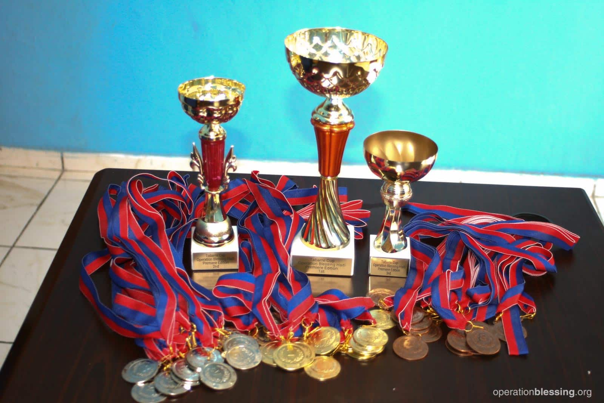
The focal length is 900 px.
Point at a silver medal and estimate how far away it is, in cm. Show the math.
Position in the image: (202, 357)
Endpoints: (185, 359), (221, 355)
Apparent size = sqrt((221 - 185)**2 + (359 - 355)**2) = 36 px
True size ~ 4.6 cm
Distance = focal length * true size / apparent size = 900 * 4.6 / 36 = 115.0 cm
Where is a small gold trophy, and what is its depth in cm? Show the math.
Position in the image: (332, 127)
Endpoints: (323, 272), (338, 28)
Apparent size = sqrt((338 - 323)**2 + (272 - 28)**2) = 244 px
True size ~ 34.7 cm
Distance = focal length * true size / apparent size = 900 * 34.7 / 244 = 128.0 cm
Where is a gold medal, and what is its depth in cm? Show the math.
Position in the image: (293, 356)
Endpoints: (272, 357), (314, 353)
Apparent size = sqrt((314 - 272)**2 + (357 - 353)**2) = 42 px
True size ~ 5.3 cm
Distance = focal length * true size / apparent size = 900 * 5.3 / 42 = 113.6 cm
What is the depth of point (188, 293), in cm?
120.1
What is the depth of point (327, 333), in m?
1.19
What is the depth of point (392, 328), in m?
1.21
